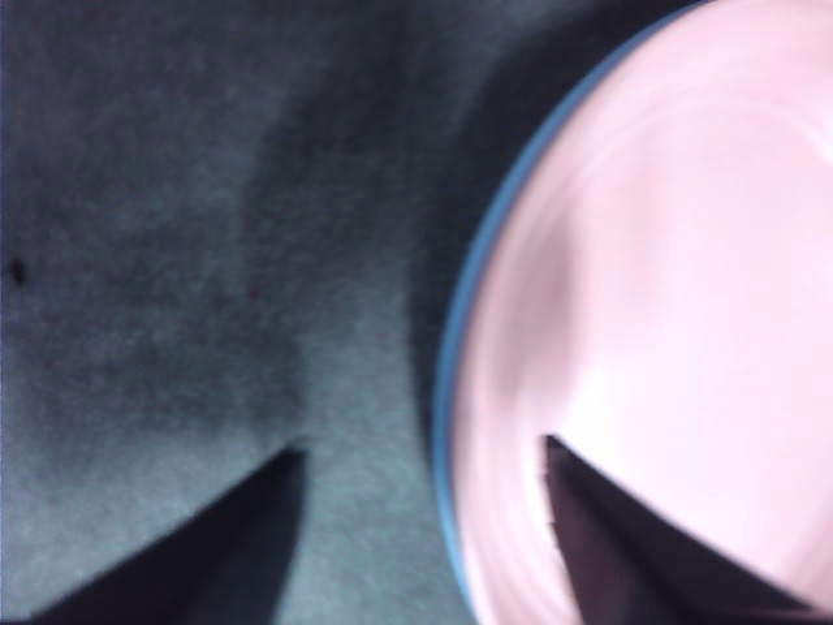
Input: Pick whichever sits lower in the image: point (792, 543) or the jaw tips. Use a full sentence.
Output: In the image, point (792, 543) appears lower than the jaw tips.
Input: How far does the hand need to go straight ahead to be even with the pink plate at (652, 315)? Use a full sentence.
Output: Looking down the gripper's axis, the fingertips are behind the pink plate at (652, 315) by 4.8 cm.
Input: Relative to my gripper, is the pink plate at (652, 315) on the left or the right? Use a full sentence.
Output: Relative to my fingers, the pink plate at (652, 315) is on my right.
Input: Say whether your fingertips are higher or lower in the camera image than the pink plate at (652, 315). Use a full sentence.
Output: The fingertips are lower in the camera image.
